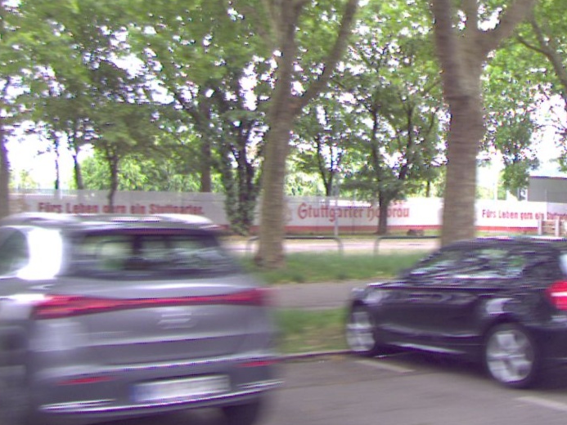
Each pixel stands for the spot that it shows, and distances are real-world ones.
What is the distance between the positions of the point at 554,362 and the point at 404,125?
3681 centimetres

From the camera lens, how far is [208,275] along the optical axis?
5.40 m

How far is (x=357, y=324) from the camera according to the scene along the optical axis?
9.98 metres

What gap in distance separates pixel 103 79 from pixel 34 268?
36.8m

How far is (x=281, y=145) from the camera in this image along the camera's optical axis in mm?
19468

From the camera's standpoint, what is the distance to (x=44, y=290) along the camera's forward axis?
16.7ft

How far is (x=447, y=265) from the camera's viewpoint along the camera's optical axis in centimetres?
852

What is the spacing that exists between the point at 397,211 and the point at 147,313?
4476cm

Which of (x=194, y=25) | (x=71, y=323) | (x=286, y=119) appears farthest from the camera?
(x=194, y=25)

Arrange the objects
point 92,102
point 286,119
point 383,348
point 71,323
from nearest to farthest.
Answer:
point 71,323
point 383,348
point 286,119
point 92,102

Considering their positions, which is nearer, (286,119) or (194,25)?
(286,119)

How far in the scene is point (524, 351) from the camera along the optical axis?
7378mm

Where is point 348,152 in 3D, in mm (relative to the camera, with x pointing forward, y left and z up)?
(52333, -4304, 3747)

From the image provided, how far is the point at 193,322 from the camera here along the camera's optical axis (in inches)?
209

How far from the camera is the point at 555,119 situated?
2619 inches

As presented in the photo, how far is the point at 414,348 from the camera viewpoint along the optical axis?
982 cm

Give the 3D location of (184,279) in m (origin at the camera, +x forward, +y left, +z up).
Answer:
(5.34, 0.64, -0.42)

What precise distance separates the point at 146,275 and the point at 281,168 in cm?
1435

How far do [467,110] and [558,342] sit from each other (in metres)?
6.18

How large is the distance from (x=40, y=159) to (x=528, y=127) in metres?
38.4

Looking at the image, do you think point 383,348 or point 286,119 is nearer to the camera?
point 383,348

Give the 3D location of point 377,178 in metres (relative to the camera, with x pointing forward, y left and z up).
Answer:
(44.63, -5.31, 1.80)
